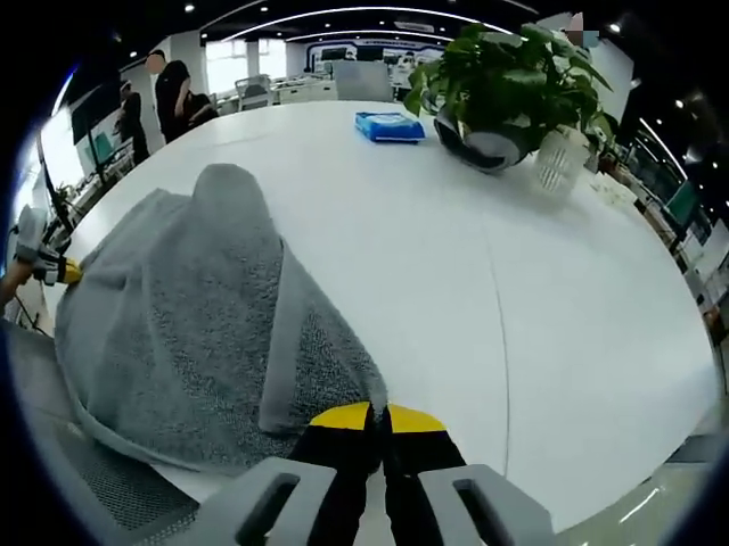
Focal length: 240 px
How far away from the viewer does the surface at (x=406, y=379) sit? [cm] It's roughly 13.6 centimetres from the lens.
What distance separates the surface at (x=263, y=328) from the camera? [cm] It's roughly 13.8 centimetres from the lens.
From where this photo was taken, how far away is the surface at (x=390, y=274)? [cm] The depth is 18.6 centimetres.
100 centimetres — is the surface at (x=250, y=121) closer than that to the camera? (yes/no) yes
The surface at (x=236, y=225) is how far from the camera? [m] Somewhere near 0.186 metres.
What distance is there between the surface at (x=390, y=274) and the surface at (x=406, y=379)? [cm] It comes to 8.3 centimetres.
